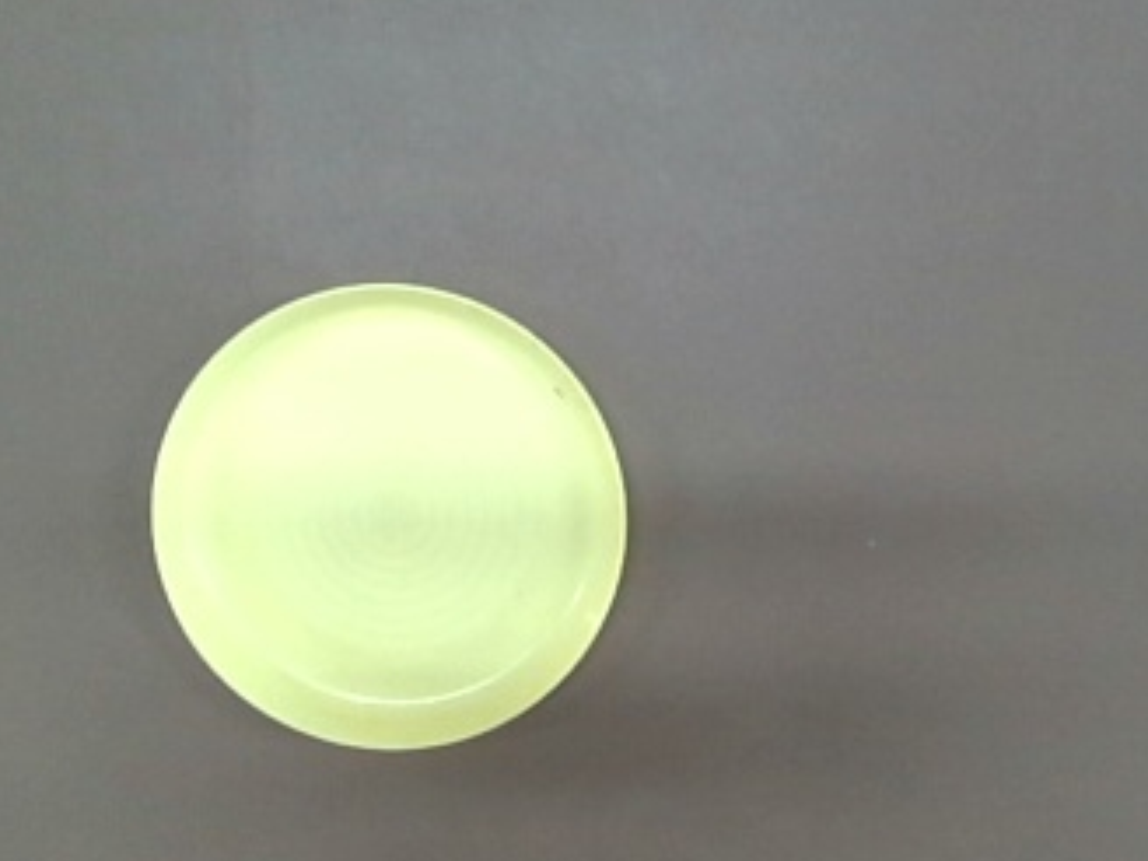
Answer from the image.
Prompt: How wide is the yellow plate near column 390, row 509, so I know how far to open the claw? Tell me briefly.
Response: The breadth of the yellow plate near column 390, row 509 is about 7.4 inches.

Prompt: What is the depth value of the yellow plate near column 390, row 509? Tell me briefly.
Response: The distance from the camera to the yellow plate near column 390, row 509 is 21.4 inches.

